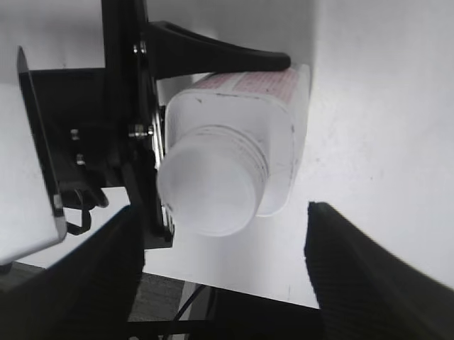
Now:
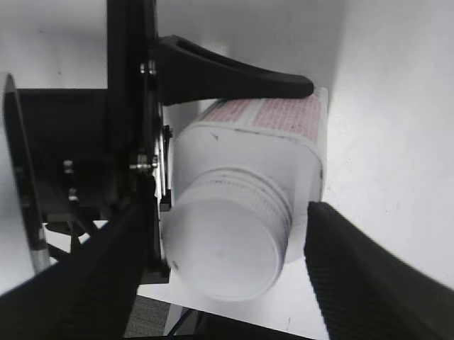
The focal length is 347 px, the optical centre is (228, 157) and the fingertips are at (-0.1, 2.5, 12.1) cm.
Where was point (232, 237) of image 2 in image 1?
[216, 178]
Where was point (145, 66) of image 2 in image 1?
[137, 46]
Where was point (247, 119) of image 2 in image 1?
[227, 86]
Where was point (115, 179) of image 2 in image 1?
[117, 146]
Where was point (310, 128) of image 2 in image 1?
[284, 92]
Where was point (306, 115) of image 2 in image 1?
[282, 82]
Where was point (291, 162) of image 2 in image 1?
[265, 119]
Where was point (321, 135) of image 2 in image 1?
[295, 99]
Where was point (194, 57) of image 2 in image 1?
[180, 36]
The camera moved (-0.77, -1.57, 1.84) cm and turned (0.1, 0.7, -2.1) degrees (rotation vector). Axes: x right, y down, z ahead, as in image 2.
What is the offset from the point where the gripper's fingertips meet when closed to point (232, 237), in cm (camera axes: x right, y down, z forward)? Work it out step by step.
Same point in image 1: (216, 178)
Lens distortion: small
With the camera's turn undone = (216, 178) rotated by (-0.1, -0.7, 2.1) degrees = (211, 178)
Shift in y = 178 - 237 = -59 px
Pixels from centre = 178 - 157 = 21 px
Depth = (focal length · move down - pixels from centre · move ahead) / shift = (347 · (-1.57) - 21 · 1.84) / (-59) = (-544.79 - 38.64) / (-59) = -583.43 / (-59) = 9.9 cm
Right of the camera = (x - centre x) · depth / focal length = (232 - 228) · 9.9 / 347 = 0.1 cm
Down from the camera = (y - centre y) · depth / focal length = (237 - 157) · 9.9 / 347 = 2.3 cm
Offset = (right, down, depth) - fingertips = (0.1, 2.3, 9.9) - (-0.1, 2.5, 12.1) = (0.2, -0.2, -2.2) cm
If I closed now, would that point be between the fingertips? maybe
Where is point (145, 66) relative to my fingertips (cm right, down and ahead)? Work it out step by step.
Same point in image 1: (137, 46)
Lens distortion: small
With the camera's turn undone = (137, 46) rotated by (-0.1, -0.7, 2.1) degrees = (137, 43)
Shift in y = 43 - 66 = -23 px
Pixels from centre = 43 - 157 = -114 px
Depth = (focal length · move down - pixels from centre · move ahead) / shift = (347 · (-1.57) - (-114) · 1.84) / (-23) = (-544.79 - (-209.76)) / (-23) = -335.03 / (-23) = 14.6 cm
Right of the camera = (x - centre x) · depth / focal length = (145 - 228) · 14.6 / 347 = -3.5 cm
Down from the camera = (y - centre y) · depth / focal length = (66 - 157) · 14.6 / 347 = -3.8 cm
Offset = (right, down, depth) - fingertips = (-3.5, -3.8, 14.6) - (-0.1, 2.5, 12.1) = (-3.4, -6.3, 2.5) cm
If I closed now, would that point be between the fingertips? no
